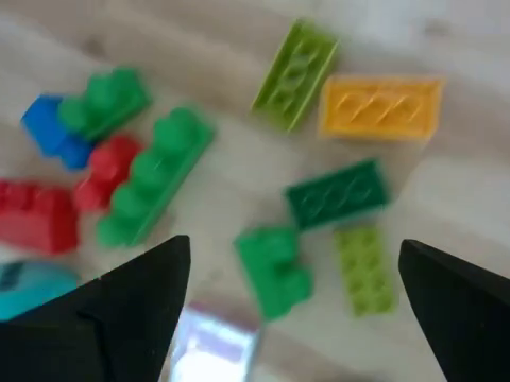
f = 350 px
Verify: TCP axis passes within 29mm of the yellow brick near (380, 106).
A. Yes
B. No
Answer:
B
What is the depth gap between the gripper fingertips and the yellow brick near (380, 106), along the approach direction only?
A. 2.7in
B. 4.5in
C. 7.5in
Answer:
B
